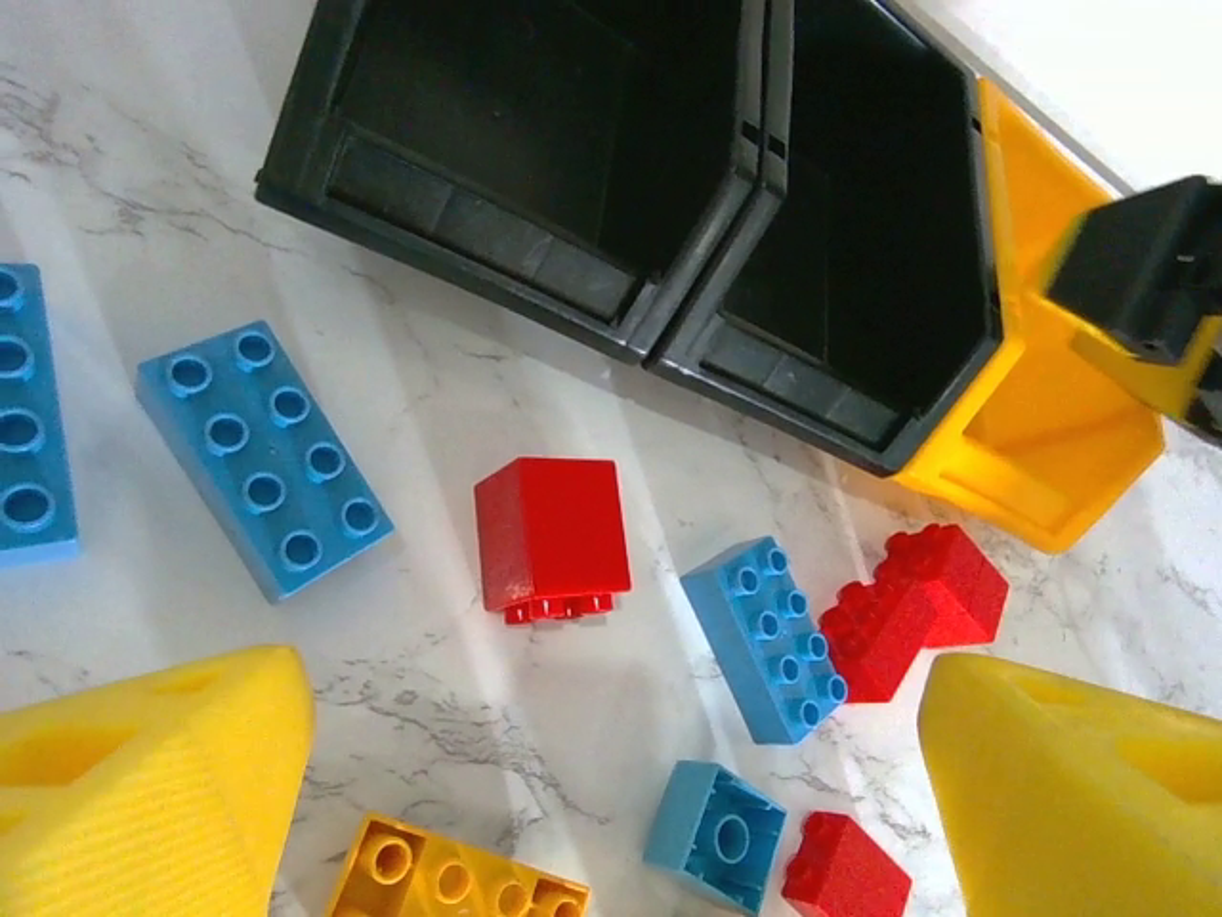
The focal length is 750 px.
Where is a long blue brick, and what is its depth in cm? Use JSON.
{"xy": [35, 478], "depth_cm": 15.2}
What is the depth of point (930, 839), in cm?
29.0
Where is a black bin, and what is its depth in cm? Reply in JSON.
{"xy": [562, 157], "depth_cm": 28.4}
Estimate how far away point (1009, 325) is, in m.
0.277
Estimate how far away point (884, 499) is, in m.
0.335
